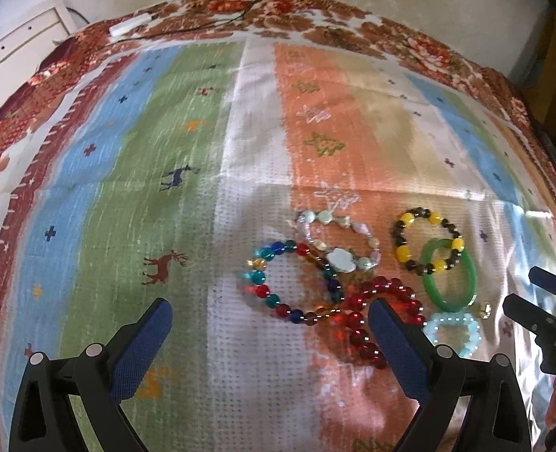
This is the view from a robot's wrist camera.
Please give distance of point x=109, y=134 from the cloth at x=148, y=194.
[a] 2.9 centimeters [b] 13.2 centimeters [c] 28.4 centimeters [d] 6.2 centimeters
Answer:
b
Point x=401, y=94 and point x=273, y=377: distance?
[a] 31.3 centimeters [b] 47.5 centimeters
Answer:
b
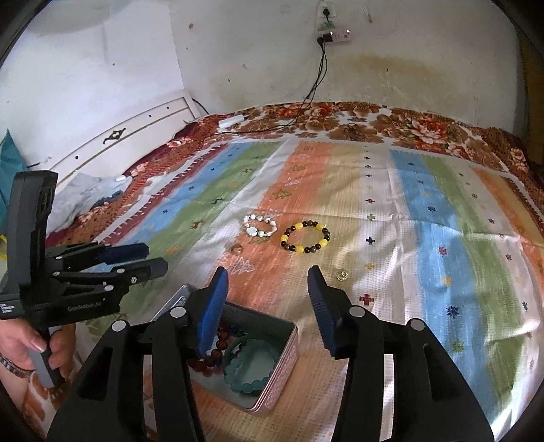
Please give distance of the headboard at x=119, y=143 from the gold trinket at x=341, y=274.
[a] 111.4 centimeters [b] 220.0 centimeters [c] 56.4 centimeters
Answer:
a
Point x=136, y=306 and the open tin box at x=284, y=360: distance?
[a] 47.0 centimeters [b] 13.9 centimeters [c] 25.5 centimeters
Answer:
c
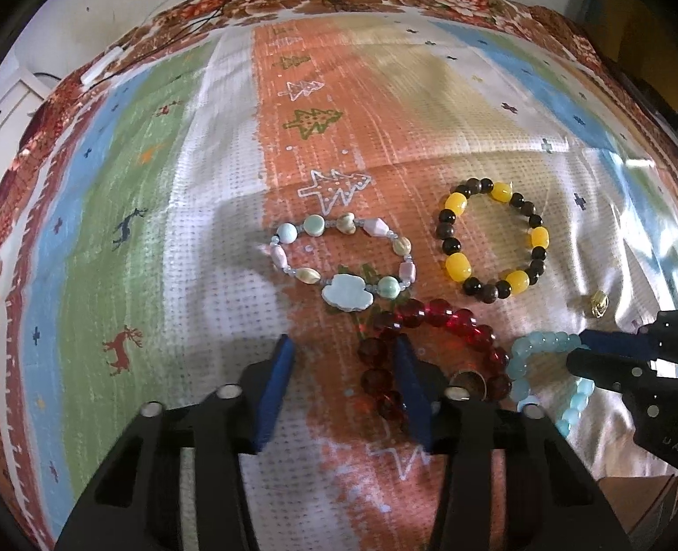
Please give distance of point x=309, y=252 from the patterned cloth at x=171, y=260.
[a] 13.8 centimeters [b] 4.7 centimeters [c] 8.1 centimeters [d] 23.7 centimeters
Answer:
c
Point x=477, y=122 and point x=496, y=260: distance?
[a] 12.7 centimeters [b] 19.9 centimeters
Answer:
a
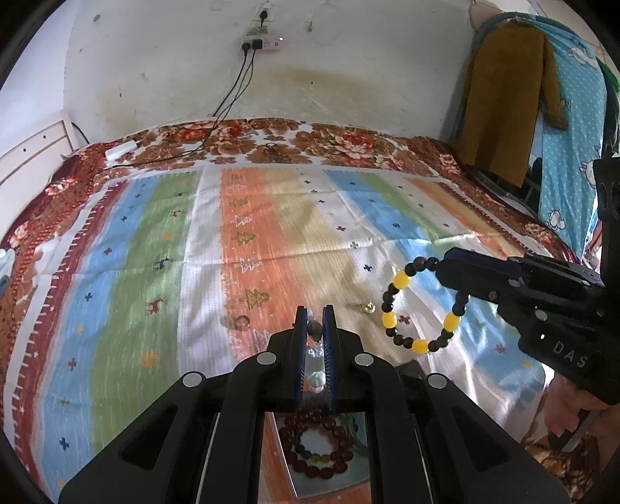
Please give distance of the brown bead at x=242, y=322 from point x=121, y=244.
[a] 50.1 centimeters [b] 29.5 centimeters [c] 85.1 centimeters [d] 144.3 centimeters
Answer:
b
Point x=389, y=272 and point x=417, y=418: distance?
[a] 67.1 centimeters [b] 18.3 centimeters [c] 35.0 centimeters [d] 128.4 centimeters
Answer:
c
